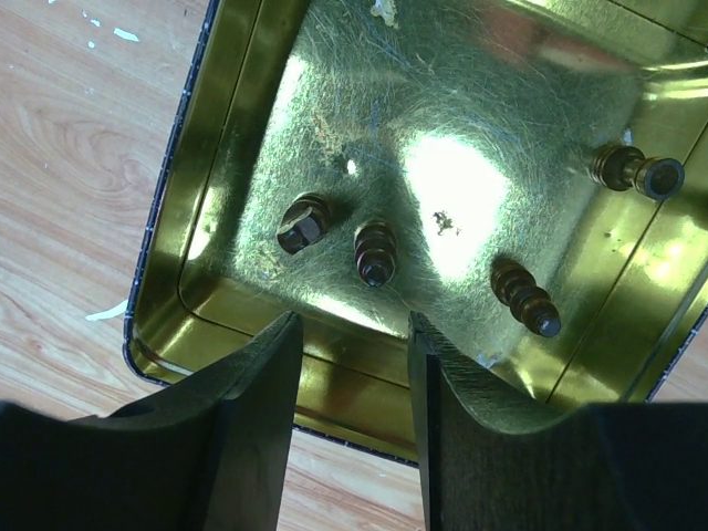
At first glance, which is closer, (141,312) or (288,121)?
(141,312)

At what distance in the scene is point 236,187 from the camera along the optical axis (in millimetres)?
185

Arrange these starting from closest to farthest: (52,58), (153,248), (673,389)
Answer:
(153,248), (52,58), (673,389)

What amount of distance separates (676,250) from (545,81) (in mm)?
79

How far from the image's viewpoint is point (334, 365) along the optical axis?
20.4 cm

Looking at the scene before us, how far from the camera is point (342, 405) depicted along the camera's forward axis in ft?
0.582

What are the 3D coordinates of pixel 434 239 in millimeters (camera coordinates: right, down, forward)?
(33, -11, 192)

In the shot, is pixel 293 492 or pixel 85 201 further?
pixel 293 492

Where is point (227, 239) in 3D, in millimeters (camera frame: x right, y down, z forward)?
(-50, -10, 192)

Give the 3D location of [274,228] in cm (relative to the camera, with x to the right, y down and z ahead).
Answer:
(-3.1, -1.5, 19.1)

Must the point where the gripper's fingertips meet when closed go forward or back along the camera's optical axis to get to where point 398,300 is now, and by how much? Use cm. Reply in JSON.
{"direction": "forward", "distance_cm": 5.1}

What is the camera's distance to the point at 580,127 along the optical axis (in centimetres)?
17.8

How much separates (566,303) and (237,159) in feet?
0.482

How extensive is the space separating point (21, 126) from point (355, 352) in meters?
0.158

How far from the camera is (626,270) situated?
0.631 feet

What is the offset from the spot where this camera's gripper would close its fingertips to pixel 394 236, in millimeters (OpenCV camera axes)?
(16, -30, 37)

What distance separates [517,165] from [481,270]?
1.75 inches

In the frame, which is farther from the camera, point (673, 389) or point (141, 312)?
point (673, 389)

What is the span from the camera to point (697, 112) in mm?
173

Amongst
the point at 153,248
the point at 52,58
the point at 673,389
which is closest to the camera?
the point at 153,248

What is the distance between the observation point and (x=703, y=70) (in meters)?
0.168

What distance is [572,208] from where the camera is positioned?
0.188 metres

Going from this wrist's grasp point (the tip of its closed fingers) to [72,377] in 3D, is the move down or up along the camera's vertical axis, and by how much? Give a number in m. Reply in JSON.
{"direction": "down", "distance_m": 0.032}

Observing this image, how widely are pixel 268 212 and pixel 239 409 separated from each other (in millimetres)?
119

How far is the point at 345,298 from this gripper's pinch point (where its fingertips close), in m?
0.052

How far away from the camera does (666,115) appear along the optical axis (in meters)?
0.175

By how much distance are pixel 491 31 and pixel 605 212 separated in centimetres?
8.4
